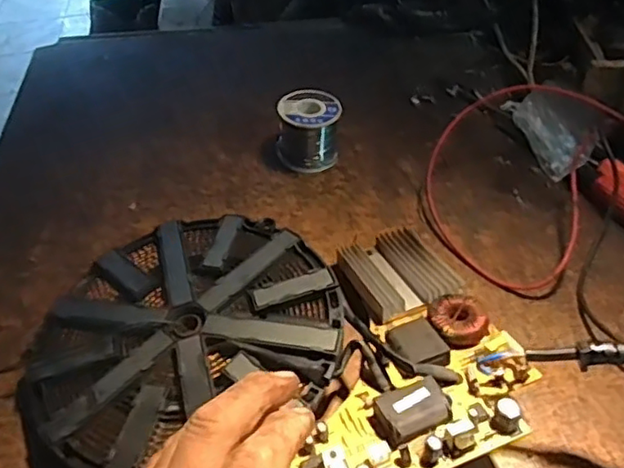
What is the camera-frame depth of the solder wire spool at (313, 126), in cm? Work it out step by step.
Opposite edges: (309, 88), (309, 173)
Real size parallel to the image plane ≈ 7.3 cm
Size in the image = 173 - 88 = 85 px
Focal length ≈ 610 px
Distance = focal length × real size / size in the image = 610 × 7.3 / 85 = 52.4 cm
